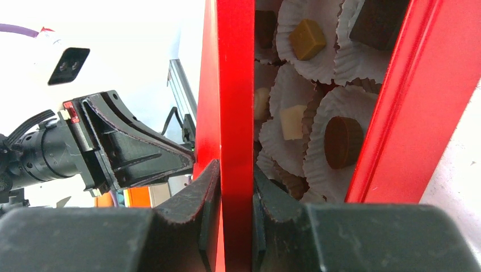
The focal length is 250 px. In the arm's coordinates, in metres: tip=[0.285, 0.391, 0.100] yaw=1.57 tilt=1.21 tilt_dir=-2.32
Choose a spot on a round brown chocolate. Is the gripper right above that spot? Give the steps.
Round brown chocolate: at (345, 134)
Where the gripper would land: (337, 149)
Error right in the picture ≈ 0.006 m
Error up in the picture ≈ 0.013 m
Picture right, in the arm's axes = (cos(yaw), sin(yaw)) = (cos(1.57), sin(1.57)) = (0.001, 1.000)
Picture up, in the arm's axes = (-sin(yaw), cos(yaw)) = (-1.000, 0.001)
Move = error right × picture right + error up × picture up = 0.006 × (0.001, 1.000) + 0.013 × (-1.000, 0.001) = (-0.013, 0.006) m
Goal = tip + move = (0.285, 0.391) + (-0.013, 0.006) = (0.272, 0.397) m
Distance to move = √((-0.013)² + 0.006²) = 0.014 m
Lined up (within 0.02 m)? 0.014 < 0.02, so yes
